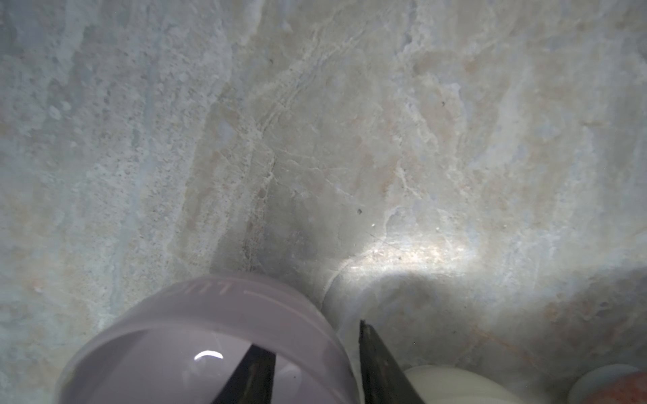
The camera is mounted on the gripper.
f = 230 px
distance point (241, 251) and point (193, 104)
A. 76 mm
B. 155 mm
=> A. 76 mm
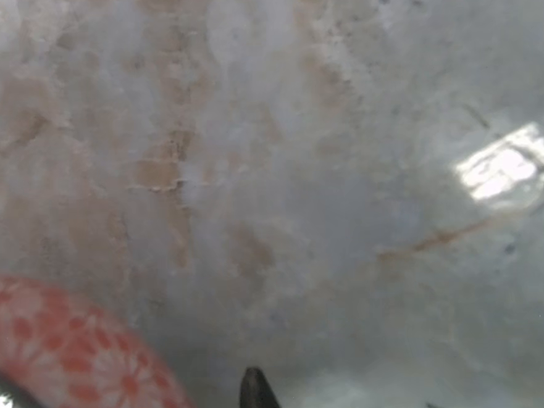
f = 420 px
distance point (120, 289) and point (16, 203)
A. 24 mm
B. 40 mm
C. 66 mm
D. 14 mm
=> B. 40 mm
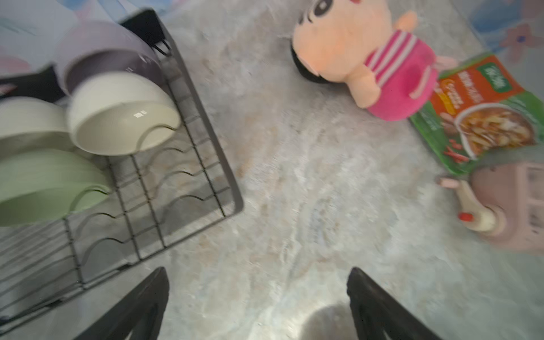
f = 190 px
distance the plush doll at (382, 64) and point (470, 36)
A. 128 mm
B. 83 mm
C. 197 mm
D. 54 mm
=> C. 197 mm
